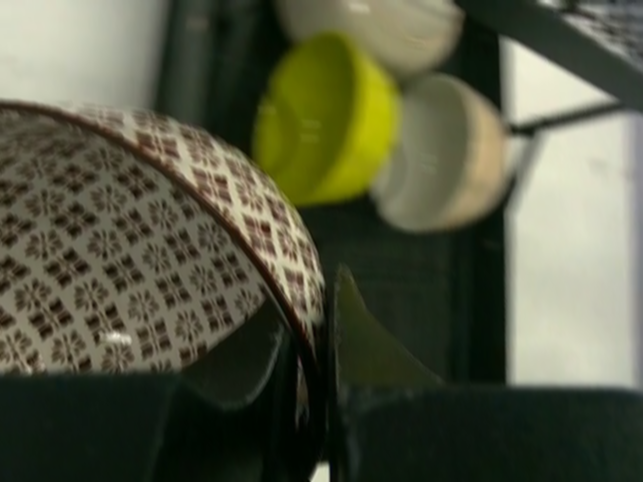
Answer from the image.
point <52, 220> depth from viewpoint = 16 cm
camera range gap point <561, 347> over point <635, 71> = 43 cm
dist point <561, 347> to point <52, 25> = 61 cm
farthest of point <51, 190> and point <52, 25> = point <52, 25>
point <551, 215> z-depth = 65 cm
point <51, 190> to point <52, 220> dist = 1 cm
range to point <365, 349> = 9 cm
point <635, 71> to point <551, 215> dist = 47 cm
